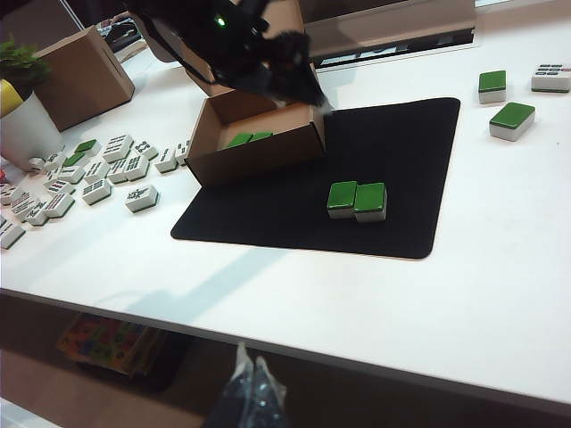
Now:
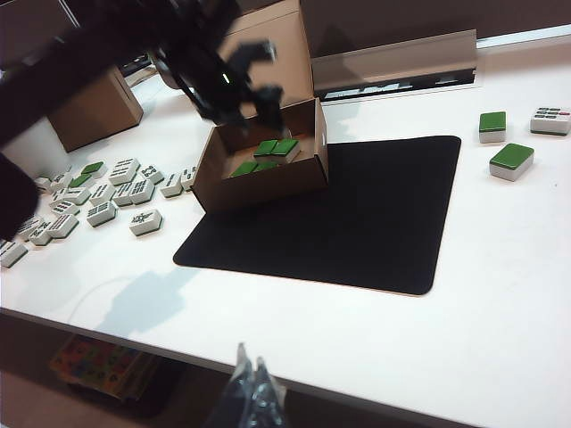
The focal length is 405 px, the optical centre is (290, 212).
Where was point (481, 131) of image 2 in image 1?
[480, 91]
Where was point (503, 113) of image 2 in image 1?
[503, 72]
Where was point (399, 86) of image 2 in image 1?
[396, 49]
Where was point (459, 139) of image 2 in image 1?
[458, 101]
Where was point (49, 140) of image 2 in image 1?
[41, 120]
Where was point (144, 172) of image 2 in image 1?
[137, 148]
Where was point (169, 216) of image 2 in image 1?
[165, 191]
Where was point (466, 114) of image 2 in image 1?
[465, 75]
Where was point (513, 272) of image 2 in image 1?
[514, 232]
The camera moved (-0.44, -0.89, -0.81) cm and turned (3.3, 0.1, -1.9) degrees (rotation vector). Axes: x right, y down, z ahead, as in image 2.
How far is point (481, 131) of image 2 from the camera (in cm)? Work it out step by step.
Match in image 1: (480, 91)
Lens distortion: small
With the camera's turn undone = (480, 91) rotated by (-3.3, -0.1, 1.9) degrees = (480, 122)
Disparity in y = 122 - 131 = -9 px, too small to triangulate
Estimated depth ≈ 55.7 cm
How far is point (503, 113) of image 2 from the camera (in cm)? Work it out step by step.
Match in image 1: (503, 72)
Lens distortion: small
With the camera's turn undone = (503, 72) rotated by (-3.3, -0.1, 1.9) degrees = (502, 105)
Disparity in y = 105 - 113 = -8 px, too small to triangulate
Estimated depth ≈ 56.5 cm
